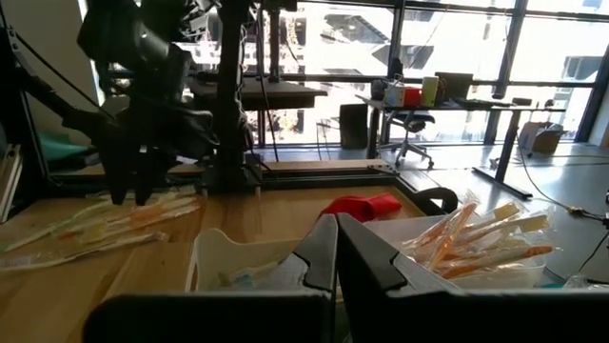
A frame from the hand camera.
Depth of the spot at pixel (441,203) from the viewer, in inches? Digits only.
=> 23.8
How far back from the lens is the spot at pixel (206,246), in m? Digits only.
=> 0.348
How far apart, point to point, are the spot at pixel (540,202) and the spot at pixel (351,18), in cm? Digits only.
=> 252.4
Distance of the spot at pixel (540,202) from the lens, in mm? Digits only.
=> 2564
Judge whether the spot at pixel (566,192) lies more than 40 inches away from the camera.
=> yep
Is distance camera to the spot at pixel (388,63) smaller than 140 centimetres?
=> nope
